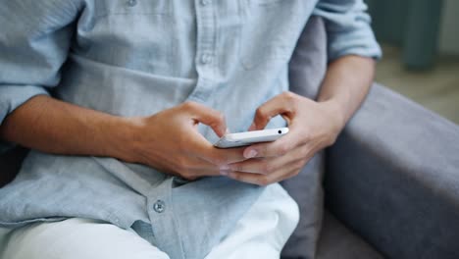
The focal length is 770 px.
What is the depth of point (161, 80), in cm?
103.0
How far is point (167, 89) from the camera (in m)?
1.036
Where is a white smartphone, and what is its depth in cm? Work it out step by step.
Pixel: (250, 137)
Edge pixels: (214, 144), (287, 131)
Apparent span = √((287 − 214)² + (144 − 131)²) = 74 px
Physical span ≈ 8.5 cm
Depth = focal length × physical span / apparent span = 770 × 8.5 / 74 = 88.4 cm
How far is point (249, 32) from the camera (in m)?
1.072
